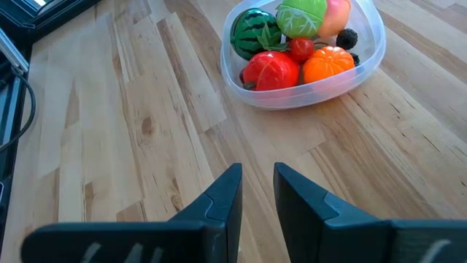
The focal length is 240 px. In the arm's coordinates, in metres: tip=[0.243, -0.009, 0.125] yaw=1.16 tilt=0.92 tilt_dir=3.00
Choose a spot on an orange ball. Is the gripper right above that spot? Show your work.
Orange ball: at (327, 63)
Spot straight below the gripper: (298, 221)
Error right in the image ≈ 0.056 m
Error up in the image ≈ 0.153 m
Image right, in the arm's axes = (cos(yaw), sin(yaw)) = (cos(1.16), sin(1.16)) = (0.399, 0.917)
Image up, in the arm's axes = (-sin(yaw), cos(yaw)) = (-0.917, 0.399)
Move = error right · image right + error up · image up = 0.056 · (0.399, 0.917) + 0.153 · (-0.917, 0.399) = (-0.118, 0.112) m
Goal = tip + move = (0.243, -0.009) + (-0.118, 0.112) = (0.125, 0.103) m
Distance to move = √((-0.118)² + 0.112²) = 0.163 m
Lined up (within 0.02 m)? 0.163 ≥ 0.02, so no
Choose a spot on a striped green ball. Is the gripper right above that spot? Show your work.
Striped green ball: at (255, 31)
Spot straight below the gripper: (298, 221)
Error right in the image ≈ -0.016 m
Error up in the image ≈ 0.202 m
Image right, in the arm's axes = (cos(yaw), sin(yaw)) = (cos(1.16), sin(1.16)) = (0.399, 0.917)
Image up, in the arm's axes = (-sin(yaw), cos(yaw)) = (-0.917, 0.399)
Move = error right · image right + error up · image up = -0.016 · (0.399, 0.917) + 0.202 · (-0.917, 0.399) = (-0.192, 0.066) m
Goal = tip + move = (0.243, -0.009) + (-0.192, 0.066) = (0.051, 0.057) m
Distance to move = √((-0.192)² + 0.066²) = 0.203 m
Lined up (within 0.02 m)? 0.203 ≥ 0.02, so no
